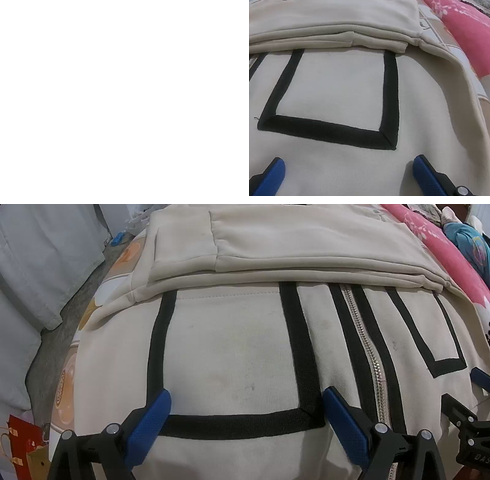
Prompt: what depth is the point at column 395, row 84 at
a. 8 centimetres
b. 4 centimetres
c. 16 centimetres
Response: c.

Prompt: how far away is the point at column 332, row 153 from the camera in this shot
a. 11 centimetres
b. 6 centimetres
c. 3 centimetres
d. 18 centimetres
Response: a.

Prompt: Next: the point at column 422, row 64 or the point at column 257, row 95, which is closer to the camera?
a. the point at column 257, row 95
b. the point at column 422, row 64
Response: a.

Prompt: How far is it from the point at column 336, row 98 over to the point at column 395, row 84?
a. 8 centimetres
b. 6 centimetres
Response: b.

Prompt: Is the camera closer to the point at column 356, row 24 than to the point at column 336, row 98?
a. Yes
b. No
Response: b.

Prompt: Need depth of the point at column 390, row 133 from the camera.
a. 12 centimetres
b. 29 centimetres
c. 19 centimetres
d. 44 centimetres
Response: a.

